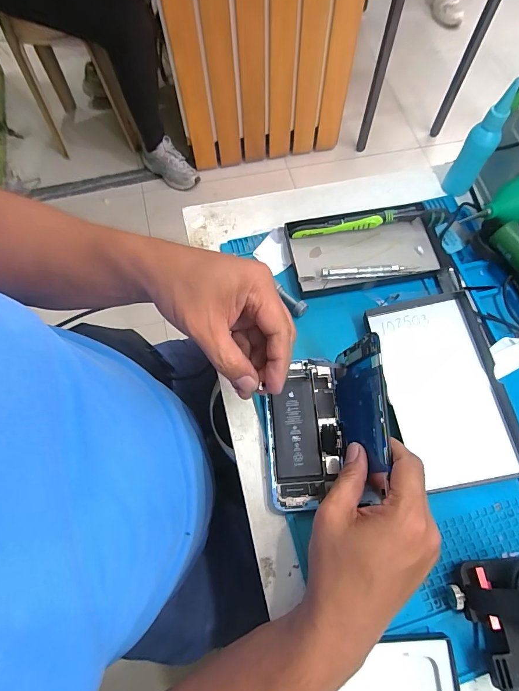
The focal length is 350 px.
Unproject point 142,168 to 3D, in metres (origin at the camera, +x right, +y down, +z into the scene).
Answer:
(-0.495, -0.742, 1.642)

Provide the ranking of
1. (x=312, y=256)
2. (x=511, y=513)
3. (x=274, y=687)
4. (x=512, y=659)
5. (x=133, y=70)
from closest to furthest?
(x=274, y=687) → (x=512, y=659) → (x=511, y=513) → (x=312, y=256) → (x=133, y=70)

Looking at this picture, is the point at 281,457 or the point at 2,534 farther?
the point at 281,457

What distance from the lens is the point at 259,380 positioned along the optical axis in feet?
0.94

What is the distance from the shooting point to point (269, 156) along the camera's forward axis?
1615 mm

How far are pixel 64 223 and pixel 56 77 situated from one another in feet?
6.45

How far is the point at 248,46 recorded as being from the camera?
1345 mm

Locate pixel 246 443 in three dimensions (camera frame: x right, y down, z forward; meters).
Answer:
(-0.012, 0.100, 0.337)

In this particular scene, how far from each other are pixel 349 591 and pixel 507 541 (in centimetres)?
19.2

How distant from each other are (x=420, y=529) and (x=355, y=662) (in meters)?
0.10

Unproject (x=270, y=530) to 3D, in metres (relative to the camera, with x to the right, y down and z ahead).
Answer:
(0.010, 0.172, 0.300)

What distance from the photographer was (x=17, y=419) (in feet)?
0.68

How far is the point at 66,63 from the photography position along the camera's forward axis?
196.0 centimetres

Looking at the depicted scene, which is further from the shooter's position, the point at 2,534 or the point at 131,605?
the point at 131,605

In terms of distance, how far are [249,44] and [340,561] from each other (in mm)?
1619

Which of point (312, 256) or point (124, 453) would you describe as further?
point (312, 256)

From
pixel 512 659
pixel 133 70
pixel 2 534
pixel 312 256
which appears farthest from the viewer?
pixel 133 70

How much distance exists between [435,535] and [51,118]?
187.1 centimetres

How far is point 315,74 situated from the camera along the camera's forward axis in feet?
4.58

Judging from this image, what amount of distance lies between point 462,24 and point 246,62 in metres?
1.40

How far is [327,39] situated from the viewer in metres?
1.31

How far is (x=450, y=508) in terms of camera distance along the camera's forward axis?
302 millimetres

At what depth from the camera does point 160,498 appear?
283 millimetres
